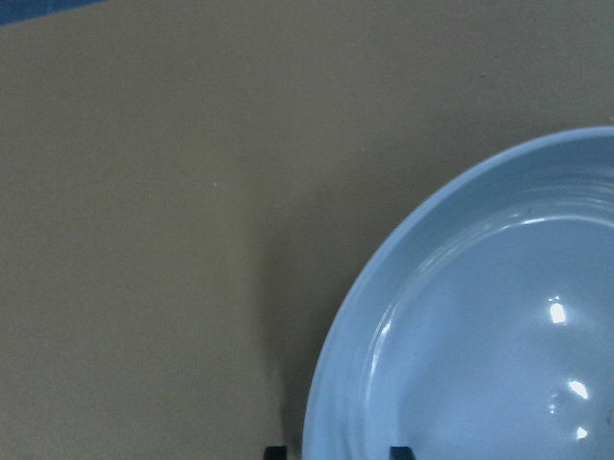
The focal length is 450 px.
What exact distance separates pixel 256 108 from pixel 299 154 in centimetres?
2.1

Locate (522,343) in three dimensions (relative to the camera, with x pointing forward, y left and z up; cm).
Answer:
(15.4, -7.4, -3.8)

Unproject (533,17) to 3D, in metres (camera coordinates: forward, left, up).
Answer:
(0.157, -0.080, 0.076)

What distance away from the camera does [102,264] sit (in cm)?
14.5

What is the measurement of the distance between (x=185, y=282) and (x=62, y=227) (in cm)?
4.2

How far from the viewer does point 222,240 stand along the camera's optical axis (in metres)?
0.15

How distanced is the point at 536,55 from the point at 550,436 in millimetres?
135

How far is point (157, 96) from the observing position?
14.3 centimetres

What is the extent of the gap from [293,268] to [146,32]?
9.0 cm

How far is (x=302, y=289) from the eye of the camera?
15.5 centimetres

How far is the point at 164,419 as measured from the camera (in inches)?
6.01

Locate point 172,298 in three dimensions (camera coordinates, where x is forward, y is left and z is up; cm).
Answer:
(14.9, 4.5, -2.2)

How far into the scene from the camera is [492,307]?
0.503 feet

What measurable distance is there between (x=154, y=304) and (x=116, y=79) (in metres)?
0.07

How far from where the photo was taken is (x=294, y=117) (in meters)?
0.15

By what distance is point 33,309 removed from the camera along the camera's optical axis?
144mm

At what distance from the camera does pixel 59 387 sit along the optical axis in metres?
0.15

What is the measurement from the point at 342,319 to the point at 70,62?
0.12 metres
